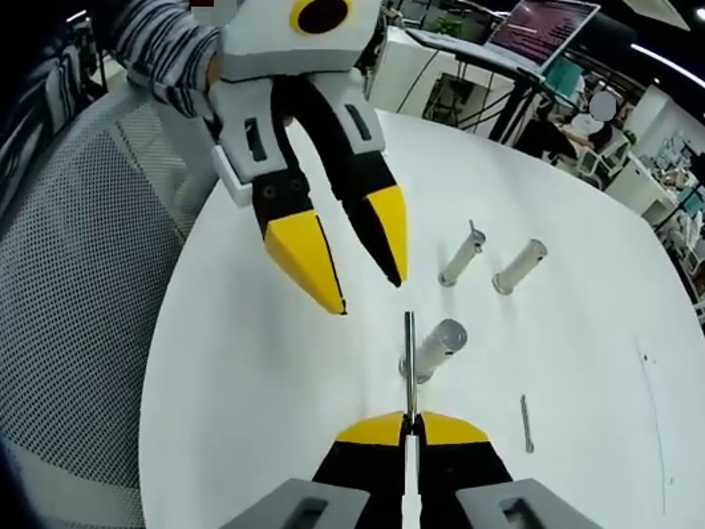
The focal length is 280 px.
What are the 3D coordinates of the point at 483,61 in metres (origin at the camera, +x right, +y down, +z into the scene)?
(0.221, -0.389, 0.382)

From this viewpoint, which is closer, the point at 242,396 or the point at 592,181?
the point at 242,396

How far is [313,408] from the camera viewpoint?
0.551ft

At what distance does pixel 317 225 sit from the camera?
11.6 centimetres

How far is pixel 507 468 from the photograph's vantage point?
0.481 feet

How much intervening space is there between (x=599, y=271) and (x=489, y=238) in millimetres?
224

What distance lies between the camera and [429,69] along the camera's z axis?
144.9 centimetres

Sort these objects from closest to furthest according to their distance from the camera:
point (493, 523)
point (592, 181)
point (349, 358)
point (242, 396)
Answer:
1. point (493, 523)
2. point (242, 396)
3. point (349, 358)
4. point (592, 181)

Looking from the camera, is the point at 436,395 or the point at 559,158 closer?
the point at 436,395

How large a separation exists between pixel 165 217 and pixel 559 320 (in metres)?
0.440

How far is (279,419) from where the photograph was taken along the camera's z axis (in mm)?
160

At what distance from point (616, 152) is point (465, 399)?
3.685m

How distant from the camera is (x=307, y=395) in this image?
0.173m

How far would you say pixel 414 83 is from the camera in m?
1.490

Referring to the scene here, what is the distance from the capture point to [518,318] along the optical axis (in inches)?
9.25

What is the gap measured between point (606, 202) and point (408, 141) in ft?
1.902

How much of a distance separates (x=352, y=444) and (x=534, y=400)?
0.199 m

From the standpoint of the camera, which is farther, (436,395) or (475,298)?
(475,298)

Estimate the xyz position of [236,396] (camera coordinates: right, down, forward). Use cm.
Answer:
(-8.2, 8.6, 16.5)

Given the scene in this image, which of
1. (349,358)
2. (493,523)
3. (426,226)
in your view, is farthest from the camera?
(426,226)

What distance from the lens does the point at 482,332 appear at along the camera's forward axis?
220 mm

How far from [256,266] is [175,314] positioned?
81 mm

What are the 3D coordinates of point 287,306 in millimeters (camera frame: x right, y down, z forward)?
(-51, 31, 212)
